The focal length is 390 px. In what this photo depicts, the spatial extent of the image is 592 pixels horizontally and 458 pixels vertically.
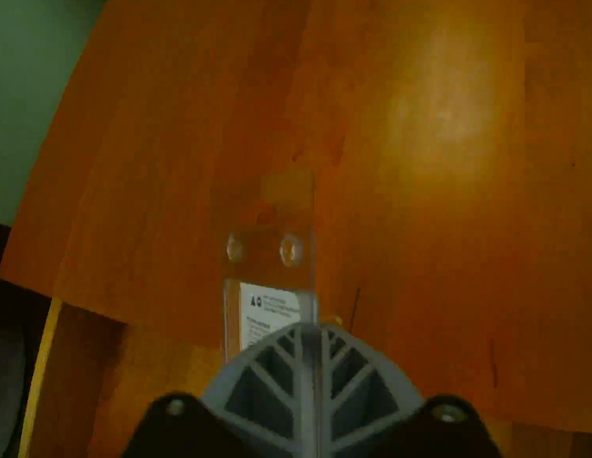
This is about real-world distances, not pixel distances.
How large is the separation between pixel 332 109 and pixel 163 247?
15.3 centimetres

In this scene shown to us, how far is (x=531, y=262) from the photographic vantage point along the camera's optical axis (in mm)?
186

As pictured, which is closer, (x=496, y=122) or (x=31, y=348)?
(x=496, y=122)

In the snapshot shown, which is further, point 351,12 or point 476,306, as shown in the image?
point 351,12

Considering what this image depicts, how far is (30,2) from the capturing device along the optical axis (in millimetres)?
657

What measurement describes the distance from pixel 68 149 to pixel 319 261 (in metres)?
0.273

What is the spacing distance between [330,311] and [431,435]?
149 millimetres

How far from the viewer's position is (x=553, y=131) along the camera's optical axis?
19.9 centimetres

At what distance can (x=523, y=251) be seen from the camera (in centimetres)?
18.9

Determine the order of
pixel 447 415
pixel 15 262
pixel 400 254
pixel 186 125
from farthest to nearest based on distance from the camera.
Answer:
pixel 15 262 → pixel 186 125 → pixel 400 254 → pixel 447 415

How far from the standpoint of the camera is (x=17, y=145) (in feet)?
2.245

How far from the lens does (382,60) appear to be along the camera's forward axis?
0.828ft

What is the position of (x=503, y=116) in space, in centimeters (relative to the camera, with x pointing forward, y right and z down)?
(21.2, 12.1, -6.6)

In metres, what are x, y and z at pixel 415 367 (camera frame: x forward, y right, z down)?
(0.193, 0.062, 0.072)

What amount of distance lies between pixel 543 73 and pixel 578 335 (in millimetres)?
152

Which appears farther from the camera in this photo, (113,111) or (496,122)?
(113,111)

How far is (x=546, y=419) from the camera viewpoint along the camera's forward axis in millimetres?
164

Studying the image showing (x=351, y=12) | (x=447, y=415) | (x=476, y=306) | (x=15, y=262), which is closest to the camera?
(x=447, y=415)

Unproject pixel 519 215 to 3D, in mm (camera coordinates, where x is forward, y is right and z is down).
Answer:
(194, 119, -7)

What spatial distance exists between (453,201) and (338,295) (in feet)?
0.276

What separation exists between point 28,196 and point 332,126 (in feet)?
0.988

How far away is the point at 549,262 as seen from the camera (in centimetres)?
18.3

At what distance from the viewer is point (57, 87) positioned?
2.445 feet
